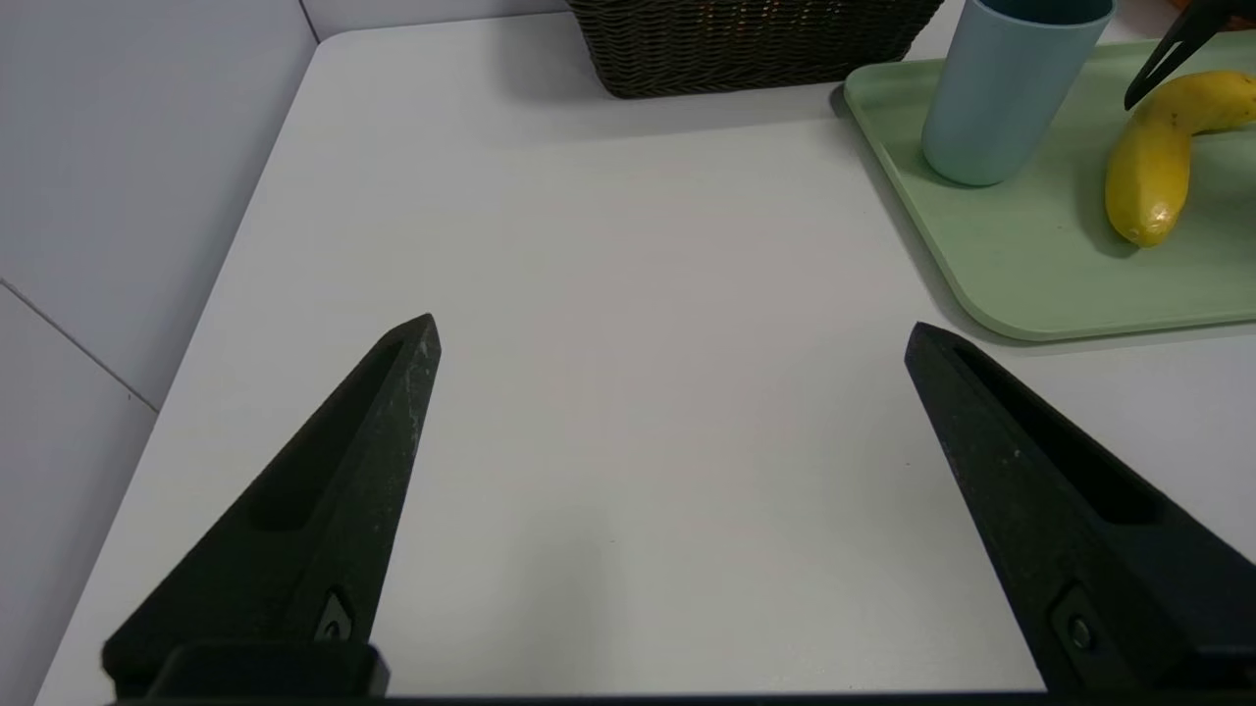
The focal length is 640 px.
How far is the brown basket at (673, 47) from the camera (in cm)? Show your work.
Actual span ≈ 23.8 cm
Edges: (589, 49), (907, 49)
Span in pixels = 907 - 589 = 318 px
Depth = focal length * actual span / span in pixels = 640 * 23.8 / 318 = 47.9 cm
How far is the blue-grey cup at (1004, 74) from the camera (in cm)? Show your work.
Actual span ≈ 6.9 cm
Edges: (951, 44), (1059, 105)
Span in pixels = sqrt((1059 - 951)^2 + (105 - 44)^2) = 124 px
Depth = focal length * actual span / span in pixels = 640 * 6.9 / 124 = 35.6 cm
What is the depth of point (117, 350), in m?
0.321
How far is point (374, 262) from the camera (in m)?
0.391
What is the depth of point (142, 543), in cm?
28.5
